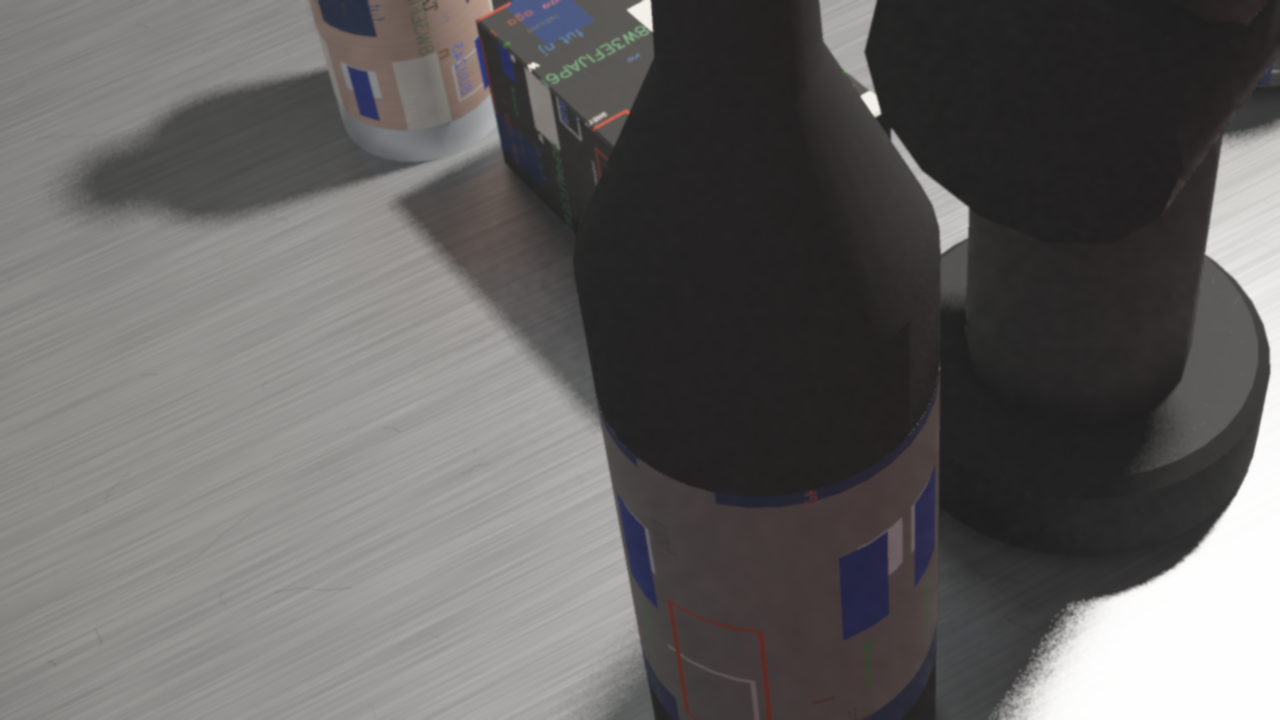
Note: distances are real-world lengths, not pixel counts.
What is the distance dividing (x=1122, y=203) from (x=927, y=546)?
92 millimetres

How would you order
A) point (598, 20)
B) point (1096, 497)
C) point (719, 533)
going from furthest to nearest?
point (598, 20) > point (1096, 497) > point (719, 533)

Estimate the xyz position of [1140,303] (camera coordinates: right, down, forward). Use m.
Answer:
(0.131, -0.015, 0.550)

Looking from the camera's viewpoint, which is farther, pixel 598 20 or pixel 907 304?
pixel 598 20

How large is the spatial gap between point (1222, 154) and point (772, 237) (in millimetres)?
348

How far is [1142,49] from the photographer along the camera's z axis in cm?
45.4

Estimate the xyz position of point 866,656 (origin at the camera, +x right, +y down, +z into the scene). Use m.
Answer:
(0.053, 0.069, 0.491)

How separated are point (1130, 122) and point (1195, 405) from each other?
14.0cm

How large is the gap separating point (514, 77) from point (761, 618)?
10.29 inches

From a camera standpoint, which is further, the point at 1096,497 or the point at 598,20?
the point at 598,20

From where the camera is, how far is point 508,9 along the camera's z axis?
0.680 metres

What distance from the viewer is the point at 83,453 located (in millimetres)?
661

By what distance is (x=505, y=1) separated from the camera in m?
0.786

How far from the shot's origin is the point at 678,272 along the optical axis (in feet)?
1.323

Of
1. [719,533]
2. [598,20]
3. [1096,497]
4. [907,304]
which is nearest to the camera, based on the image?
[907,304]

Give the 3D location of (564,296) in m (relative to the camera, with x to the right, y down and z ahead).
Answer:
(-0.025, -0.021, 0.685)

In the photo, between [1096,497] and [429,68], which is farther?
[429,68]

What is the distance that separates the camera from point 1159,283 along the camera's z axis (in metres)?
0.546

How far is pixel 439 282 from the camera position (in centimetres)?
69.4

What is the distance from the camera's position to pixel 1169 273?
545 mm

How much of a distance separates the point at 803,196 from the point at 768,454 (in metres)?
0.059

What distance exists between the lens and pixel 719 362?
408 millimetres

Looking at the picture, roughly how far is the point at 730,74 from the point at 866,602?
148mm
